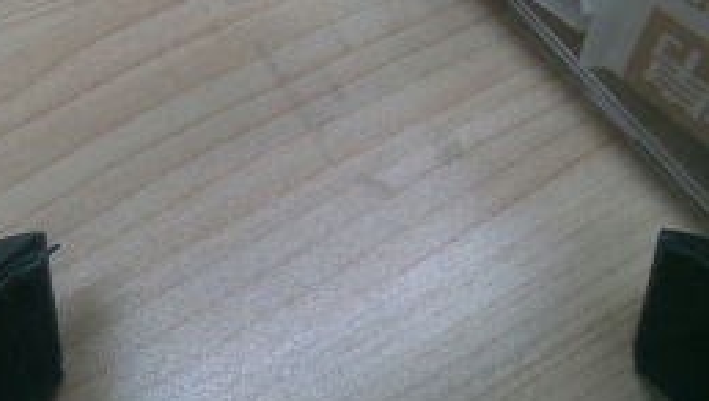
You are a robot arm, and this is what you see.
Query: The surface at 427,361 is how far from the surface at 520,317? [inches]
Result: Approx. 0.9 in.
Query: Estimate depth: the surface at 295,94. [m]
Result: Approx. 0.158 m.
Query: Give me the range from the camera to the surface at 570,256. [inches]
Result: Approx. 5.7 in.
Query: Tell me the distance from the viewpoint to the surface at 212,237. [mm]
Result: Approx. 139 mm.
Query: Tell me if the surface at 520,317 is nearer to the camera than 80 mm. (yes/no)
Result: No.
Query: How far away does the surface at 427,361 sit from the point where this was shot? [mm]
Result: Approx. 131 mm.
